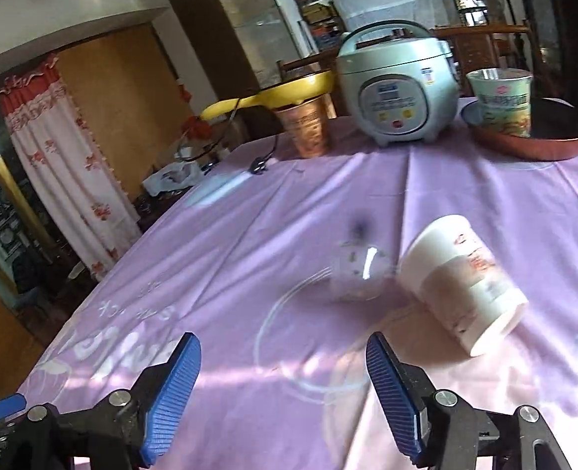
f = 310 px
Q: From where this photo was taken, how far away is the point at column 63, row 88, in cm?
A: Depth: 139.7 centimeters.
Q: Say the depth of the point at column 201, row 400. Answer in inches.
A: Close to 8.8 inches.
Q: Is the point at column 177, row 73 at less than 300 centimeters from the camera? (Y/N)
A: Y
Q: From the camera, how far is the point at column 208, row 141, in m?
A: 2.258 meters or so.
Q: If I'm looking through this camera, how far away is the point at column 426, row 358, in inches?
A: Somewhere near 7.3 inches.
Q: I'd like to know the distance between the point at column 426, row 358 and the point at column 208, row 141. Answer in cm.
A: My estimate is 234.1 centimeters.
